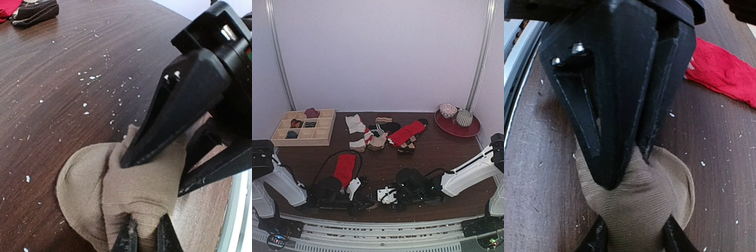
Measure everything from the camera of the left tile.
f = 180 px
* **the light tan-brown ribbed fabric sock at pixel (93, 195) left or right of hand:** left
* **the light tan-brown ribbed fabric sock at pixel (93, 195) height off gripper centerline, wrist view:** up: 0.6 centimeters
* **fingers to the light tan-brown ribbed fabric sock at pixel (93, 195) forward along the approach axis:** 1.4 centimeters
